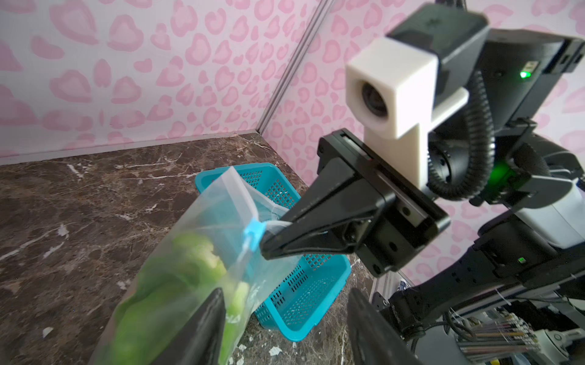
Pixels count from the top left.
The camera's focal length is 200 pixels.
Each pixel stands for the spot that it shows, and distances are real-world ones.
The segment joining the spot at pixel column 117, row 208 and the spot at pixel column 128, row 283 has a length of 14.5 cm.
The segment joining the spot at pixel column 245, row 191 and the spot at pixel column 286, row 236 has a length of 3.9 cm.
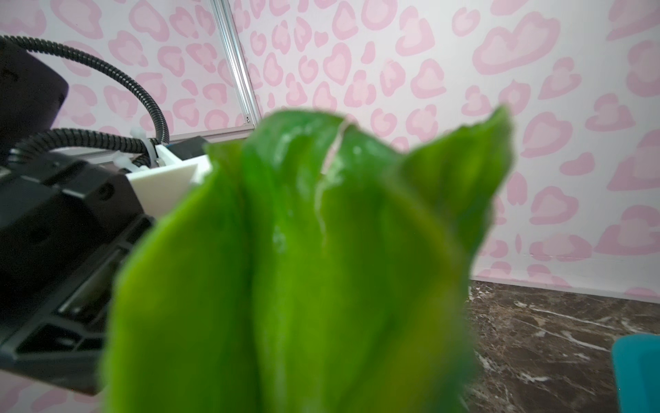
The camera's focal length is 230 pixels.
The segment joining the spot at pixel column 64, row 29 and the spot at pixel column 476, row 292 has a length of 87.0 cm.
The segment joining the spot at pixel column 271, row 50 and the spot at pixel column 481, row 330 has a length of 72.5 cm.
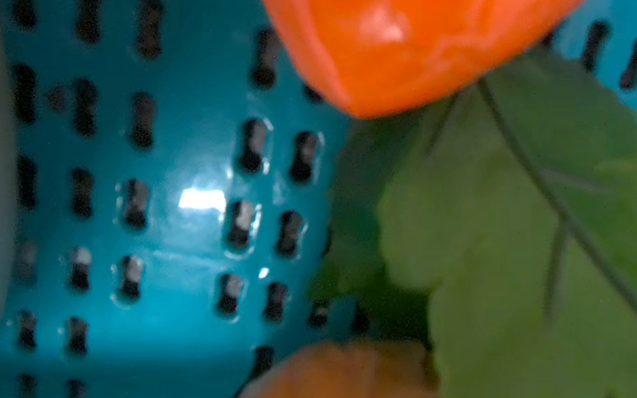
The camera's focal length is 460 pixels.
The segment joining the spot at pixel column 212, row 393 and the spot at pixel column 155, row 172 has a length of 5.0 cm.
The segment joining the spot at pixel column 195, row 53 and the spot at pixel column 321, row 324 has a length of 5.7 cm.
